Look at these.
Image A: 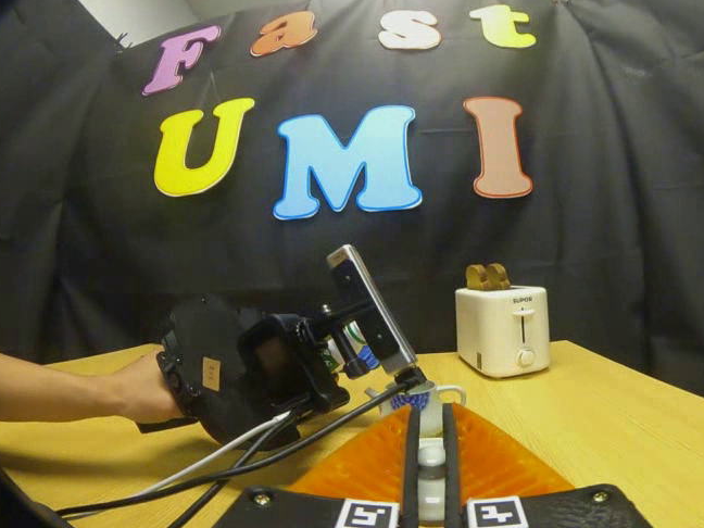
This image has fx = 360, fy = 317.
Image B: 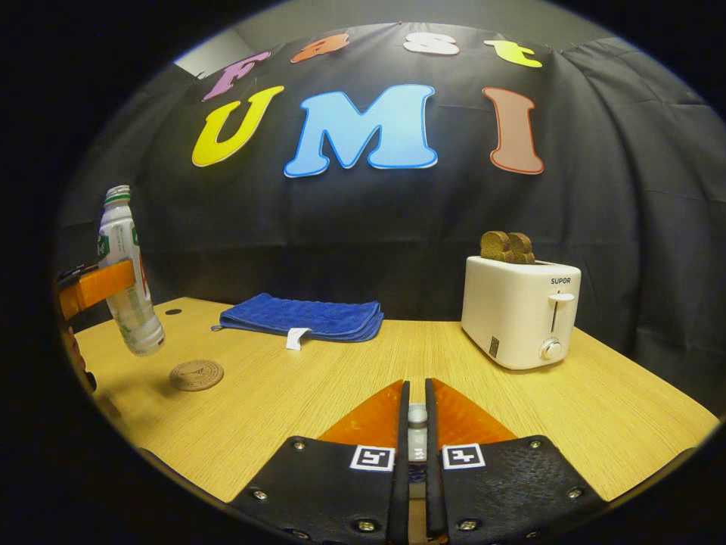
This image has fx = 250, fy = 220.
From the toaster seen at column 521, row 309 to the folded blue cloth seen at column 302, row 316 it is 0.416 m.
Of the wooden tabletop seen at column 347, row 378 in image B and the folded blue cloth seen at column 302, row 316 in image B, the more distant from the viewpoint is the folded blue cloth.
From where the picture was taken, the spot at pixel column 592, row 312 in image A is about 0.640 m away.
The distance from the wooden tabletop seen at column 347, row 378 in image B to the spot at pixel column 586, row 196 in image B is 0.672 m.
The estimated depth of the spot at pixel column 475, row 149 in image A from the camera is 0.774 m.
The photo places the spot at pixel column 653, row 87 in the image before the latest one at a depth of 0.460 m.
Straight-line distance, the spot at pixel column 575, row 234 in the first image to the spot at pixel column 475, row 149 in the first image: 0.344 m.
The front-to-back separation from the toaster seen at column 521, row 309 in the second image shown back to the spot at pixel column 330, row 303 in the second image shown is 0.335 m.
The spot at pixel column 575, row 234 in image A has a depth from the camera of 0.687 m.
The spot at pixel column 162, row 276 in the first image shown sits 0.876 m from the camera.
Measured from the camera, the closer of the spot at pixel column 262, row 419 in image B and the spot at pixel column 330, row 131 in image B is the spot at pixel column 262, row 419 in image B.
